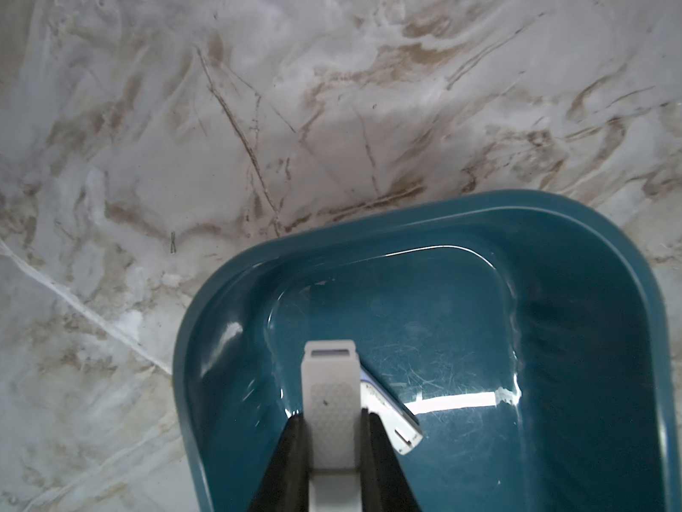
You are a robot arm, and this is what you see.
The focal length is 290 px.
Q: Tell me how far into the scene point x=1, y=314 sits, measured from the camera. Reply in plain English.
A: The depth is 6.8 inches.
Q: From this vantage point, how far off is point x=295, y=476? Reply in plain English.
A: The camera is 2.7 inches from point x=295, y=476.
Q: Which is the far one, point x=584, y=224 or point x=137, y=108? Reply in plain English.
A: Point x=137, y=108 is further.
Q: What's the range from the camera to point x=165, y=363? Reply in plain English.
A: I'd say 6.7 inches.
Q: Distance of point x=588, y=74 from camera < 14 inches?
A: Yes.
